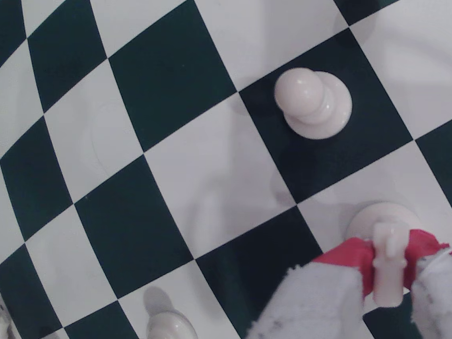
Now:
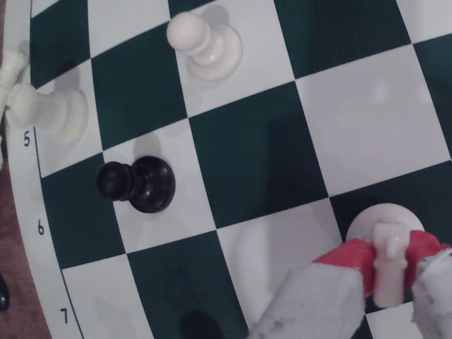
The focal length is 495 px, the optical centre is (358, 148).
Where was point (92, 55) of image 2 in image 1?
[64, 324]
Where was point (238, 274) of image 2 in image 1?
out of view
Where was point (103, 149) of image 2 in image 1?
out of view
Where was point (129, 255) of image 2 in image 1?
out of view
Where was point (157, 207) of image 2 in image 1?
out of view
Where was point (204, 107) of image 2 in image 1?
out of view
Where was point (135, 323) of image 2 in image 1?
out of view
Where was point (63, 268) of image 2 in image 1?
out of view
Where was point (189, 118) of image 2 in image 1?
out of view
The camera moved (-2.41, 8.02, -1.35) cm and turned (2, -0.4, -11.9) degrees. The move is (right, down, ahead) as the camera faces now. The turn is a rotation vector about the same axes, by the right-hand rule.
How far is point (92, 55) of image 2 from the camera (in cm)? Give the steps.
In image 1: (64, 324)
Lens distortion: too large to triangulate
Depth ~ 15.0 cm
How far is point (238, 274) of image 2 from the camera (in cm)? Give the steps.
In image 1: out of view, so can't triangulate
Depth ~ 13.9 cm
